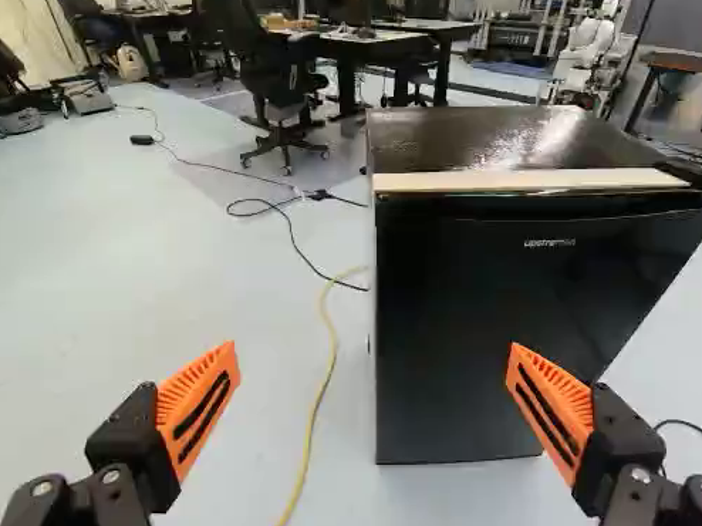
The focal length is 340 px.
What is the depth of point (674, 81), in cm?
267.3
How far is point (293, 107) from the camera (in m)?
1.999
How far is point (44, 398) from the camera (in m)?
1.053
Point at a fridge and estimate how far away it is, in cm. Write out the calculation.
Pixel: (516, 316)
Edges: (373, 287), (674, 279)
Size in pixels = √((674 − 373)² + (287 − 279)²) = 301 px
Real size ≈ 45.1 cm
Depth = focal length × real size ÷ size in pixels = 340 × 45.1 ÷ 301 = 50.9 cm
